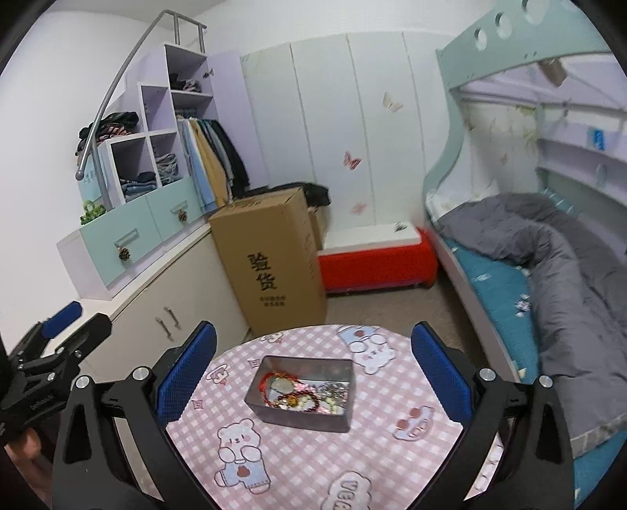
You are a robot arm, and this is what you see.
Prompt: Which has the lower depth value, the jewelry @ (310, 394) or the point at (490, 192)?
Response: The jewelry @ (310, 394).

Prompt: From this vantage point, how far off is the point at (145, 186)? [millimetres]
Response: 850mm.

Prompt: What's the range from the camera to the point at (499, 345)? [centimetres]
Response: 60.2cm.

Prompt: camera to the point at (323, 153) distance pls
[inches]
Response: 61.1in.

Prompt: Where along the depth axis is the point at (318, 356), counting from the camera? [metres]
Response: 0.413m.

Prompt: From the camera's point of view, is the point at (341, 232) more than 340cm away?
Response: No.

